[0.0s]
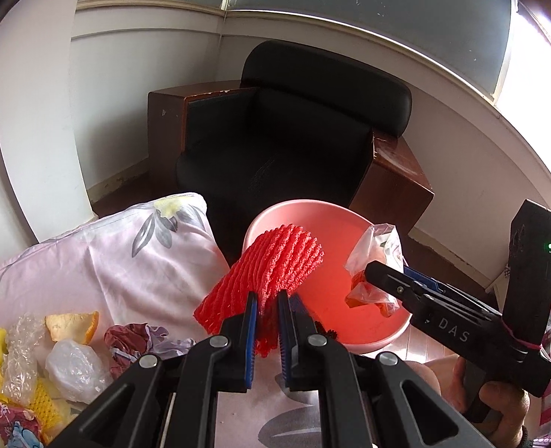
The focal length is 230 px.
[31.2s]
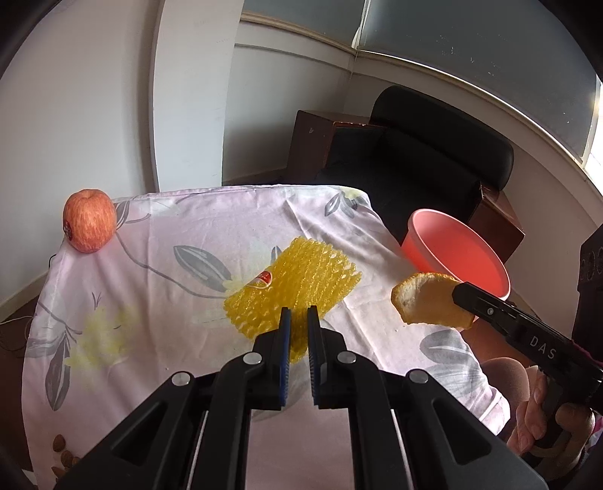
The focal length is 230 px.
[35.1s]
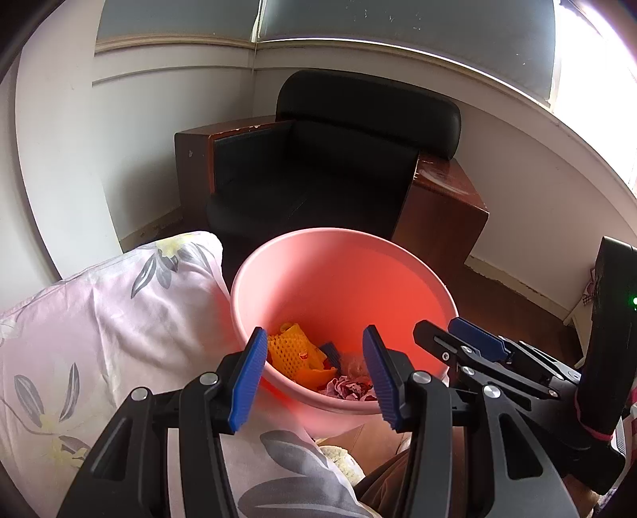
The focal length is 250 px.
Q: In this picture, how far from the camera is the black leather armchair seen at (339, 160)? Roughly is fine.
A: Approximately 35in.
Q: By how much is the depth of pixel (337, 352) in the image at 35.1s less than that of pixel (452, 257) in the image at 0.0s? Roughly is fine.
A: 31in.
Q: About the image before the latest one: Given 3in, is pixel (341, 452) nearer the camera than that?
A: No.
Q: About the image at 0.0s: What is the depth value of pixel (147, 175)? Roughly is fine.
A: Approximately 44in.
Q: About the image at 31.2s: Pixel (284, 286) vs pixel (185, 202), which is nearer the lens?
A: Pixel (284, 286).
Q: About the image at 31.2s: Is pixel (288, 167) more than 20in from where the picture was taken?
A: Yes.
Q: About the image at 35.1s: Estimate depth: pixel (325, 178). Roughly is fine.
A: Approximately 35in.
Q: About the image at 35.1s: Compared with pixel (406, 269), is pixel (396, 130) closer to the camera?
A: No.
